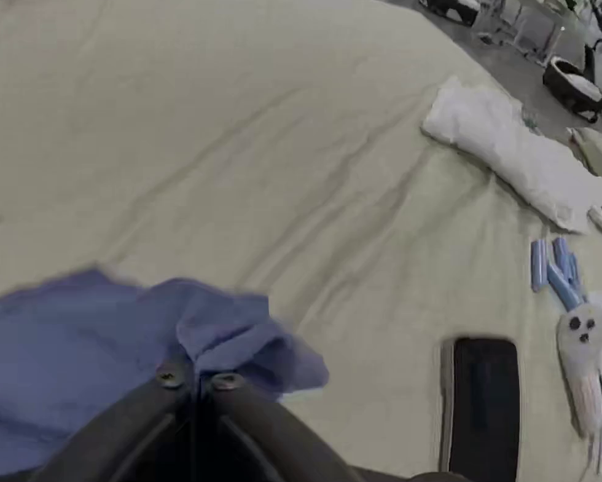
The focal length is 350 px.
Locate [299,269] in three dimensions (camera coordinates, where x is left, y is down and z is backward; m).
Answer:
(0.001, 0.023, -0.284)

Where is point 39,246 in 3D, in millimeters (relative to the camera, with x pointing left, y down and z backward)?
(212, 9, -231)

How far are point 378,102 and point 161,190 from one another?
0.326 meters

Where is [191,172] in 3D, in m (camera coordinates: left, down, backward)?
(0.102, -0.065, -0.314)

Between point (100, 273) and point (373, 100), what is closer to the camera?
point (100, 273)

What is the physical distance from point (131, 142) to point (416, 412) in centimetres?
35.7

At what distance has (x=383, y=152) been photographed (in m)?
0.399

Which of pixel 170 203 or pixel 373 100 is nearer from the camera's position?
pixel 170 203

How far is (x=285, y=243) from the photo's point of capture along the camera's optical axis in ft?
0.967

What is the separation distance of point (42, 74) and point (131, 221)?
12.19 inches

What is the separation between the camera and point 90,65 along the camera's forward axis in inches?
14.98

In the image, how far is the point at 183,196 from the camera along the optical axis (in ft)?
0.975

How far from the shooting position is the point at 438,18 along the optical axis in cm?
333.3

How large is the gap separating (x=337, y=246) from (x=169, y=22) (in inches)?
19.60

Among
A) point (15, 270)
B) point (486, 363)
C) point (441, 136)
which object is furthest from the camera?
point (441, 136)

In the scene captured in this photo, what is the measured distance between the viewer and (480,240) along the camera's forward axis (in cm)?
35.8

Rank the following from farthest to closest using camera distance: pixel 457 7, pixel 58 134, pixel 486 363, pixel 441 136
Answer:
1. pixel 457 7
2. pixel 441 136
3. pixel 58 134
4. pixel 486 363

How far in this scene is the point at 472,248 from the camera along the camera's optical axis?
348mm

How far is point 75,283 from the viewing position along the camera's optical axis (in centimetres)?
22.3

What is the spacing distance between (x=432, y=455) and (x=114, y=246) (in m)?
0.298

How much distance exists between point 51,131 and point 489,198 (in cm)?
52.0

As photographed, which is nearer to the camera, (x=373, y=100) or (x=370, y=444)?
(x=370, y=444)

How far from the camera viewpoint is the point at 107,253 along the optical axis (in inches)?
9.76
